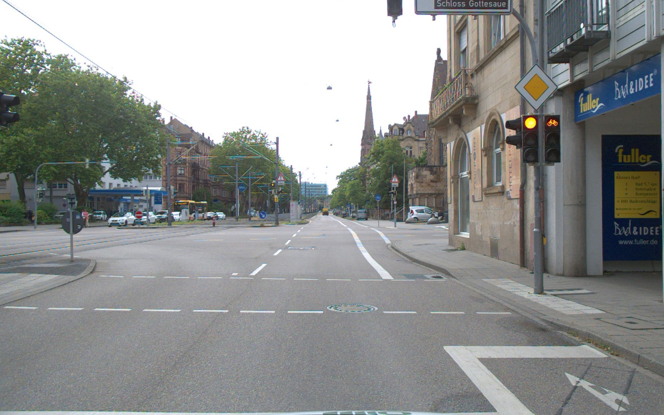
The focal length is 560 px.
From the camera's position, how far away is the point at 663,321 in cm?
714

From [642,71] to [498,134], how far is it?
23.1 ft

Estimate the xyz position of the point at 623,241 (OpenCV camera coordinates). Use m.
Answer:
(6.34, 0.80, 12.39)

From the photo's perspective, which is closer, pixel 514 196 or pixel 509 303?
pixel 509 303

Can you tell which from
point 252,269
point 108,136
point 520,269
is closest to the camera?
point 520,269

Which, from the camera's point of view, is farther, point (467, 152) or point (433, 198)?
point (433, 198)

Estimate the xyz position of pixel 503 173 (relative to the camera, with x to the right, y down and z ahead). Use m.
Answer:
(4.52, -0.81, 15.24)

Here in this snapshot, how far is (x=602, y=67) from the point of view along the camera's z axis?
10.4m

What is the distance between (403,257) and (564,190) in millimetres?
7865

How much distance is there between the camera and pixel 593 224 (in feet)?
40.3

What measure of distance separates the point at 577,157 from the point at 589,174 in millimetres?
506

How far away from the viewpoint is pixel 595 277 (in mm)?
11730

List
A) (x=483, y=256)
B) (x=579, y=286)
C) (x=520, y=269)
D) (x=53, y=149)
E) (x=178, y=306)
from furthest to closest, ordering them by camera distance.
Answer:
1. (x=53, y=149)
2. (x=483, y=256)
3. (x=520, y=269)
4. (x=579, y=286)
5. (x=178, y=306)

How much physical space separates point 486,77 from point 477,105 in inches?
46.4

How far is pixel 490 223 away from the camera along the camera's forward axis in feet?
54.1

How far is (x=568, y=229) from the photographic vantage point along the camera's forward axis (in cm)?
1220

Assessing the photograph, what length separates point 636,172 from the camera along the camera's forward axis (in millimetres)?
12382

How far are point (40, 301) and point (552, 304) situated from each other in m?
8.01

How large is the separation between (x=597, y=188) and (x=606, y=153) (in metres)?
0.79

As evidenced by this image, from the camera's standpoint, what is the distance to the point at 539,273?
41.0 feet

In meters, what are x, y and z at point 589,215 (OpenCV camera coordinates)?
(5.55, 0.24, 12.30)

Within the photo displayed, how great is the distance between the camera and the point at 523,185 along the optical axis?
1350 cm

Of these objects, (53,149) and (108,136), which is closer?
(53,149)
